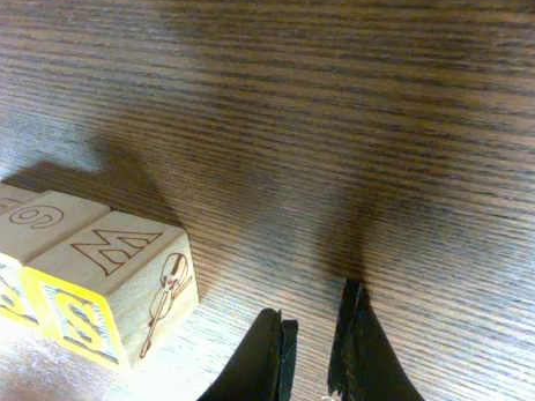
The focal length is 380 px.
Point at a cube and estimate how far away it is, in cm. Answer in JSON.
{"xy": [111, 284], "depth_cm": 8.9}
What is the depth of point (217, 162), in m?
0.094
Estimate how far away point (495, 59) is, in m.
0.061
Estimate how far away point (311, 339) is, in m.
0.109
